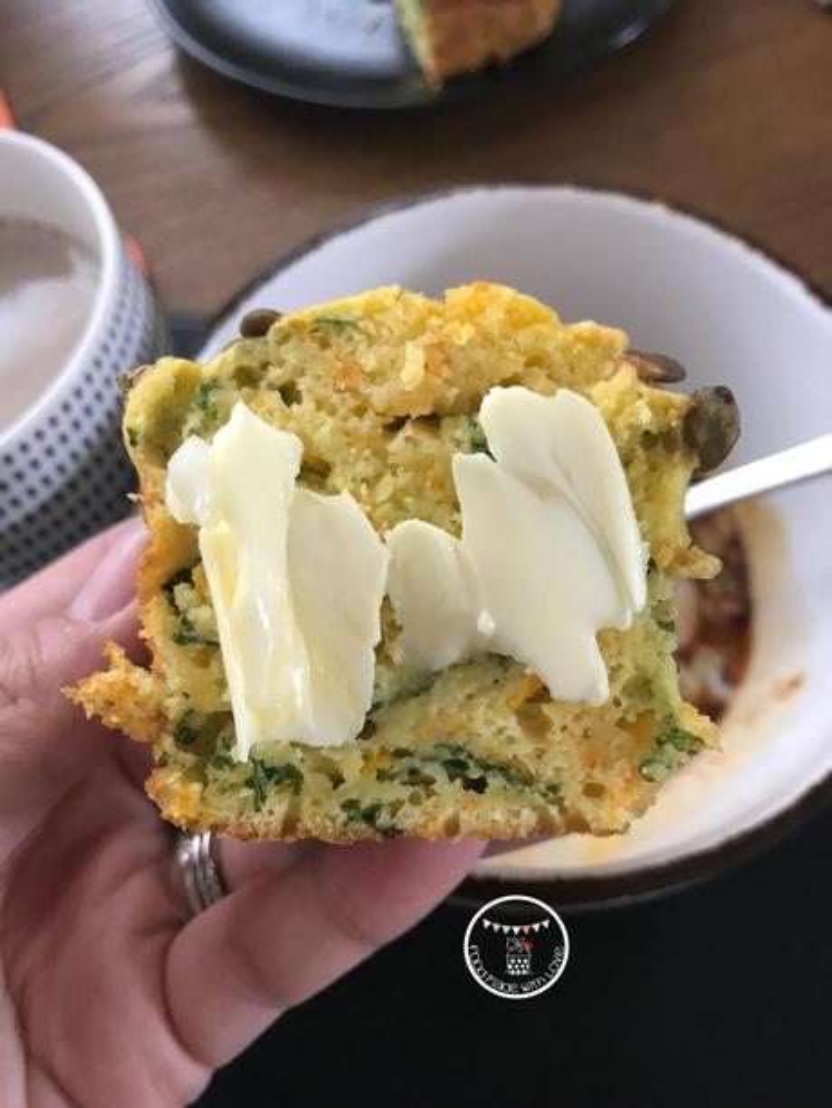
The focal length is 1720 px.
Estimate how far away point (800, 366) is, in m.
0.283
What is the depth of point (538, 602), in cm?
20.3
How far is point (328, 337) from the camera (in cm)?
21.2
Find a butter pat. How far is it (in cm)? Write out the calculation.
Position in the image: (283, 586)
Edge pixels: (236, 405), (330, 745)
Size in the image = sqrt((330 - 236)^2 + (745 - 405)^2) = 353 px
Real size: about 4.2 cm
Distance = focal length * real size / size in the image = 1720 * 4.2 / 353 = 20.5 cm
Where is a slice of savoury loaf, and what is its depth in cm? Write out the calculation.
Position in the image: (400, 467)
Edge pixels: (395, 830), (427, 299)
Size in the image = sqrt((427 - 395)^2 + (830 - 299)^2) = 532 px
Real size: about 6.6 cm
Distance = focal length * real size / size in the image = 1720 * 6.6 / 532 = 21.3 cm
